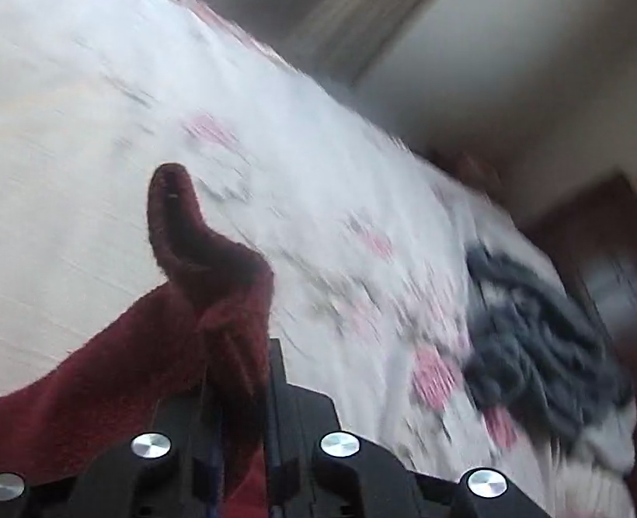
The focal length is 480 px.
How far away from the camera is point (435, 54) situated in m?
1.666

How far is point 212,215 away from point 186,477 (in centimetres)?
62.3

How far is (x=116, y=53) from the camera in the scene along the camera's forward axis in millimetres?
707

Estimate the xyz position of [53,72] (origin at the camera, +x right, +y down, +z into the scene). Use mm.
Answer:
(-376, -269, 573)

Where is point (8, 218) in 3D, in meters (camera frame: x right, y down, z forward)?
(-0.313, -0.038, 0.412)

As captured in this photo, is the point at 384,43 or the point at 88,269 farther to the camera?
the point at 384,43

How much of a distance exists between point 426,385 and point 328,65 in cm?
124.9

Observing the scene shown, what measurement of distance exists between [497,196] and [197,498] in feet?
6.574

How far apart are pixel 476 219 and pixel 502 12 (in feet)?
2.788

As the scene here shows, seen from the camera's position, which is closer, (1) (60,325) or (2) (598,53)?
(1) (60,325)

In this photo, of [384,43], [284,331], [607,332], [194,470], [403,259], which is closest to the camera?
[194,470]

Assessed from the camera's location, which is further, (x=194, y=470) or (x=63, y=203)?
(x=63, y=203)

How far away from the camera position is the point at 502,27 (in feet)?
5.265

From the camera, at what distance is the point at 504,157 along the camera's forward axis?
205.2 cm

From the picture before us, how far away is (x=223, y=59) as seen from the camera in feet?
3.169

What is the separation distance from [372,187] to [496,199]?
1002 mm

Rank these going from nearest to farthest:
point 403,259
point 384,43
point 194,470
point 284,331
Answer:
1. point 194,470
2. point 284,331
3. point 403,259
4. point 384,43

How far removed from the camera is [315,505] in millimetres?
70

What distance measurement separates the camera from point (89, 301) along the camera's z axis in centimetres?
44.1

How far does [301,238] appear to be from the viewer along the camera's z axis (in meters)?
0.789

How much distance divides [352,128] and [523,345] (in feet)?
2.271

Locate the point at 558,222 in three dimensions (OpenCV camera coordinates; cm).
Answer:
(91.9, -12.3, 165.1)

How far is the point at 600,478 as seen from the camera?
88.5cm
